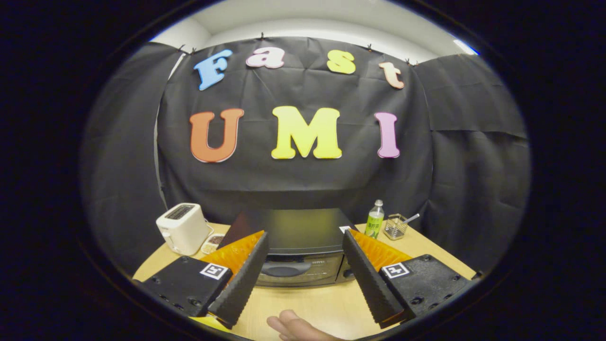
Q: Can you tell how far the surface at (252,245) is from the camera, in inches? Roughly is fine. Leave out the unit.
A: 4
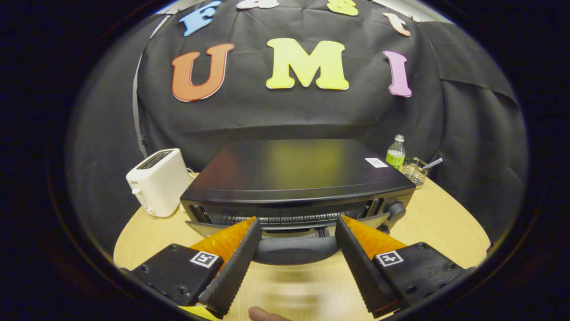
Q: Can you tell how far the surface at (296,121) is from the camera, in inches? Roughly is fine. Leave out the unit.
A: 23
